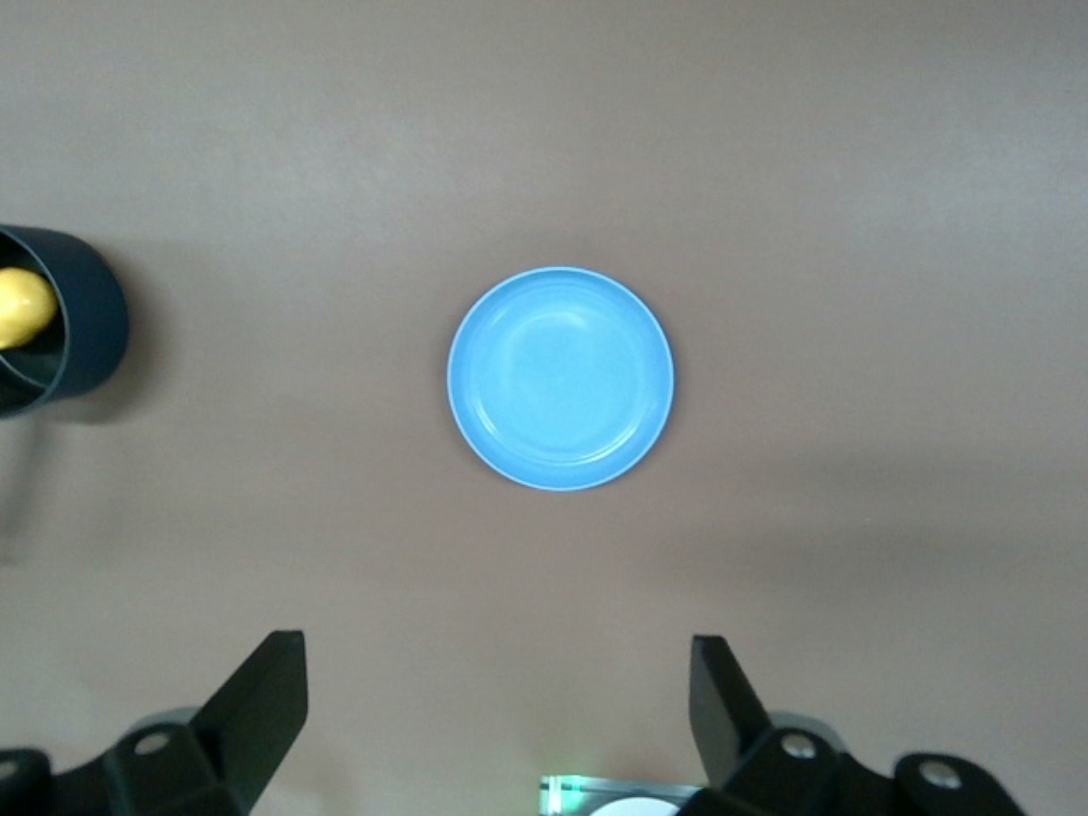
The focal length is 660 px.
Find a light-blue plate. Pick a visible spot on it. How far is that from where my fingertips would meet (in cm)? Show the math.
Where the fingertips would meet: pixel (505, 650), depth ≈ 16.4 cm
Light-blue plate: pixel (561, 361), depth ≈ 59.3 cm
Ahead = object depth - fingertip depth = 59.3 - 16.4 = 42.9 cm
Right of the fingertips ≈ 2.3 cm
Down from the fingertips ≈ -10.4 cm
Total distance = sqrt(ahead^2 + right^2 + down^2) = sqrt(42.9^2 + 2.3^2 + (-10.4)^2) = 44.2 cm
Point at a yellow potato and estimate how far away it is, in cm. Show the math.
Location: (28, 298)
Edge pixels: (28, 271), (28, 342)
Size in the image = 342 - 271 = 71 px
True size ≈ 6.2 cm
Depth = focal length * true size / size in the image = 660 * 6.2 / 71 = 57.6 cm
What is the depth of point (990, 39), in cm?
52.2
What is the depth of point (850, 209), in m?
0.555
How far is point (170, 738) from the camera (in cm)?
10.8
